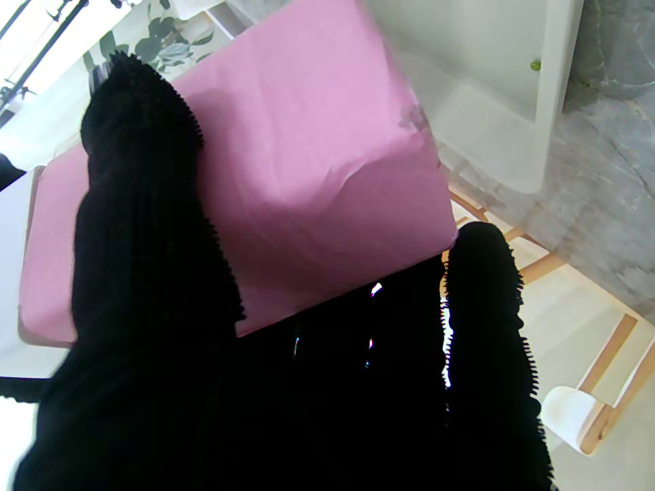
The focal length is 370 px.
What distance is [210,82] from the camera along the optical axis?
0.296ft

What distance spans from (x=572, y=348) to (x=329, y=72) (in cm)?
39.7

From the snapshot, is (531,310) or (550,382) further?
(531,310)

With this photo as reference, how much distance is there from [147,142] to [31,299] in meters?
0.056

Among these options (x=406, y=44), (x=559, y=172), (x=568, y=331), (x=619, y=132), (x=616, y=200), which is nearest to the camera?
(x=619, y=132)

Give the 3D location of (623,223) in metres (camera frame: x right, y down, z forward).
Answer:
(0.210, -0.016, 0.269)

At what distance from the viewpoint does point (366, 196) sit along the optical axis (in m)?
0.073

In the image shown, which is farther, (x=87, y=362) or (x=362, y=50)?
(x=362, y=50)

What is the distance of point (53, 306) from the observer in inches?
3.30

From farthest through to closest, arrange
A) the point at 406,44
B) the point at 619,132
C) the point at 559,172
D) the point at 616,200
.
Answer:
the point at 406,44
the point at 559,172
the point at 616,200
the point at 619,132

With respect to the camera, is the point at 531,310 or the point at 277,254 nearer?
the point at 277,254

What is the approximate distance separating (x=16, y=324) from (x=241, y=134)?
72mm

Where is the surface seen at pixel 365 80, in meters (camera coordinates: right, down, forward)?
(0.007, -0.033, 0.074)

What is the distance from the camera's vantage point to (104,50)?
0.944m

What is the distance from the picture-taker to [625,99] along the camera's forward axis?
7.36 inches

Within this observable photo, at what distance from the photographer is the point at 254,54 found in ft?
0.290

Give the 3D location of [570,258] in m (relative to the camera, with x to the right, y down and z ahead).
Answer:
(0.253, 0.014, 0.393)

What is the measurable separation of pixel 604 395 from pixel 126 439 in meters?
0.415

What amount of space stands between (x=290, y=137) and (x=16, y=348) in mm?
83

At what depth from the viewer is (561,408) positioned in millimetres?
338

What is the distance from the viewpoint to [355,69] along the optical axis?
76mm

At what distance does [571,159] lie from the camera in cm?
26.1
